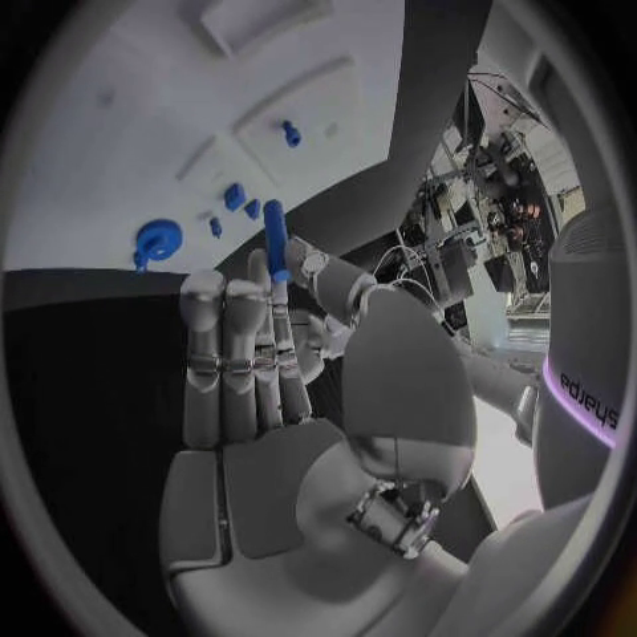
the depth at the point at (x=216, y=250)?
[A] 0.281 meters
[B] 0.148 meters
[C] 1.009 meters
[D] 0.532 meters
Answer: A
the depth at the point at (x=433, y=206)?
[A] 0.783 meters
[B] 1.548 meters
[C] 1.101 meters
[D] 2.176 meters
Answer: C
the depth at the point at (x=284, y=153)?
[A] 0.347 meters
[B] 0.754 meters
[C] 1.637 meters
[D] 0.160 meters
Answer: D
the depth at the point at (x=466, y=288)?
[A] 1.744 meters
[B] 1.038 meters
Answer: B
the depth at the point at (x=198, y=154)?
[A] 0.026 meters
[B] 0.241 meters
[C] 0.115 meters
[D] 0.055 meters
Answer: C
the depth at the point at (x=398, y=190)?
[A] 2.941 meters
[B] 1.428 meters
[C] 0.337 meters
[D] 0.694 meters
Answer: C
